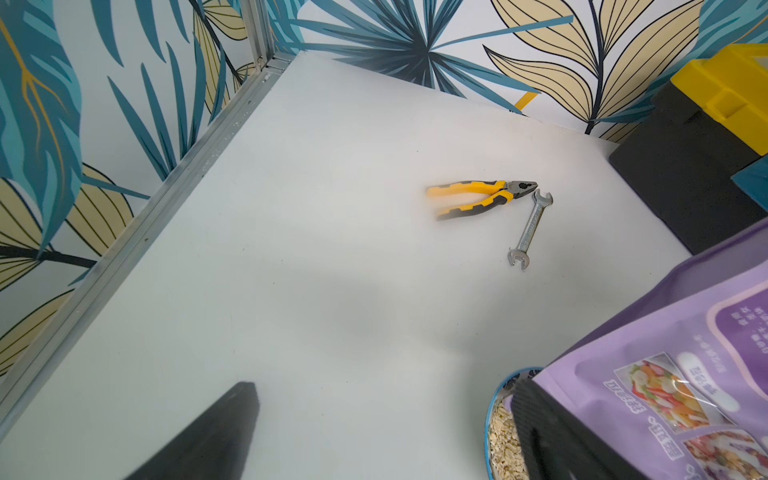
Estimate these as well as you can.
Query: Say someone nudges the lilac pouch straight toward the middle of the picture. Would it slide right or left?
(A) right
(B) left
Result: B
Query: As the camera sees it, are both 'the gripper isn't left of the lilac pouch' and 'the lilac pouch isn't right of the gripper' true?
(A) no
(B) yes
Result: A
